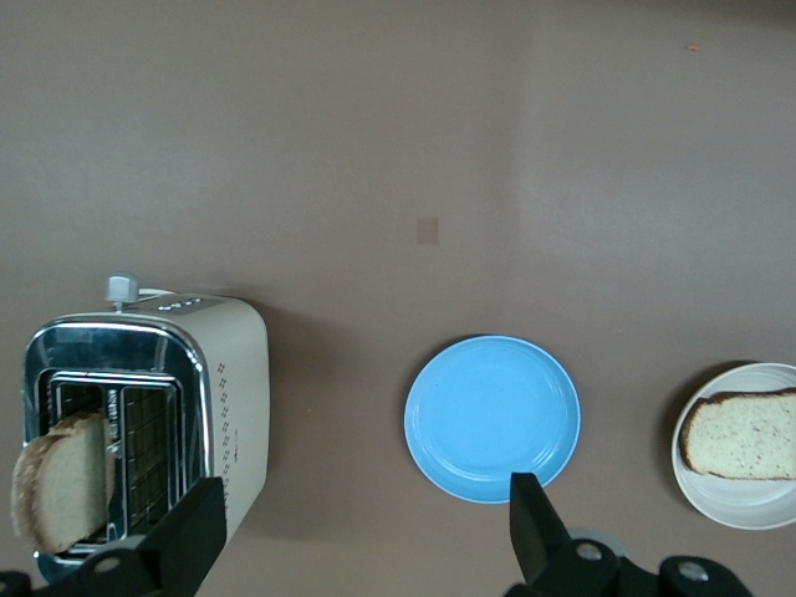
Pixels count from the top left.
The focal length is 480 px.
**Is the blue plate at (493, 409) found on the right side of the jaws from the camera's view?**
yes

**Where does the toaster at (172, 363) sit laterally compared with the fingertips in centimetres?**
17.1 cm to the left

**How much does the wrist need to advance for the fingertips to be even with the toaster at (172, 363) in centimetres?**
21.3 cm

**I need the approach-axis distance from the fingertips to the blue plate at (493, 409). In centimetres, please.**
38.6 cm

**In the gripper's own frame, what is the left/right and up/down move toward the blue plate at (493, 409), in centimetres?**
11.5 cm to the right and 9.4 cm down

